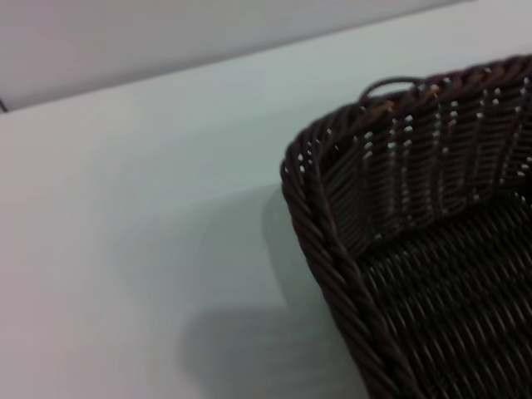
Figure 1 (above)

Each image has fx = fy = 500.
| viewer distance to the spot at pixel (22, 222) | 428 millimetres |
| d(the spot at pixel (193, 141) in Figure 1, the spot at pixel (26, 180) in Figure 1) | 150 millimetres |
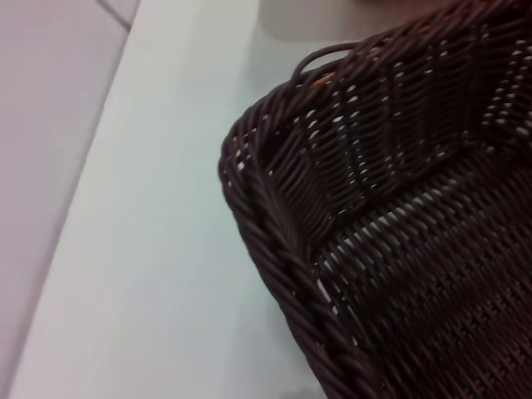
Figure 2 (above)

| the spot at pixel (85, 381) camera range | 414 millimetres |
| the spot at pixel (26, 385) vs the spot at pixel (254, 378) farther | the spot at pixel (26, 385) |
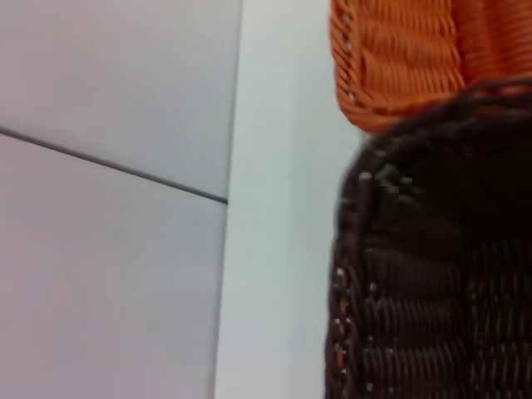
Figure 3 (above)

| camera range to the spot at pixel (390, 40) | 372 millimetres |
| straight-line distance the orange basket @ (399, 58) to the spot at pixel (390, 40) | 15 millimetres |
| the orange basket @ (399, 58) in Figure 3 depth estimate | 371 millimetres |
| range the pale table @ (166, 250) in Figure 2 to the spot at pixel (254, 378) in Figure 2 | 128 millimetres |
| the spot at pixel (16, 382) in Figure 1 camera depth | 355 millimetres |
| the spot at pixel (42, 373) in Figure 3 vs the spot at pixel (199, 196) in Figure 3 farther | the spot at pixel (199, 196) in Figure 3 |
